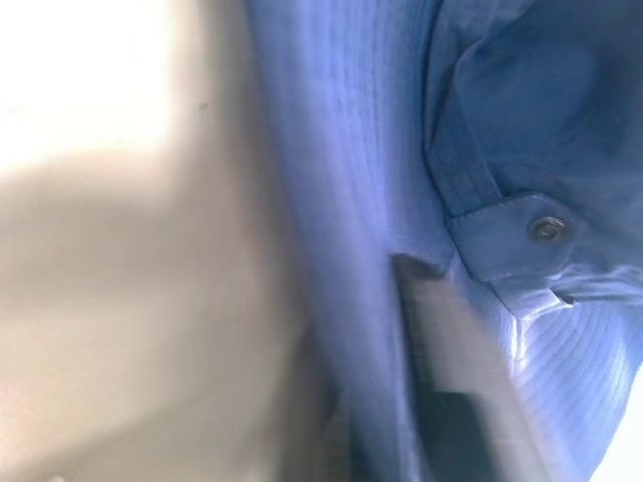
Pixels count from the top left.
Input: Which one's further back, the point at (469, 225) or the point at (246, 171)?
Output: point at (469, 225)
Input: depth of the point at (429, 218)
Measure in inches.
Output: 3.9
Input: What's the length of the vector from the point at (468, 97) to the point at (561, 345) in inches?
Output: 3.7
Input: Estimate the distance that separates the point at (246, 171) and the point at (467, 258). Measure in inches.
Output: 2.7
